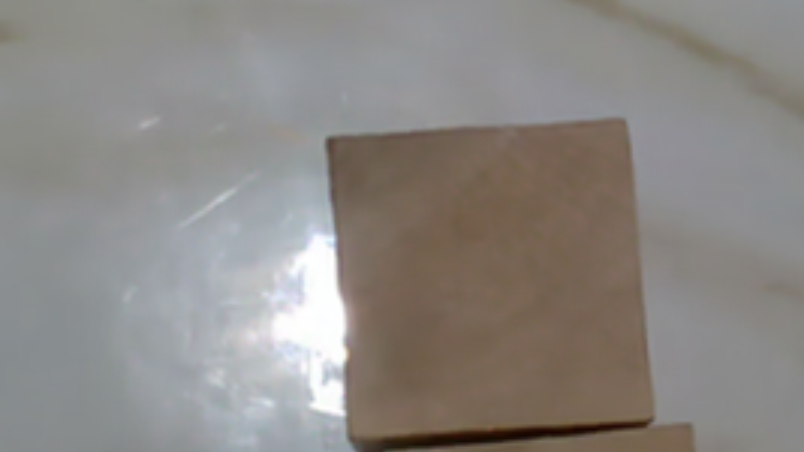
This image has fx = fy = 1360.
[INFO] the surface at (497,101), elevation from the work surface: 0.000 metres
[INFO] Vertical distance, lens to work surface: 0.313 metres
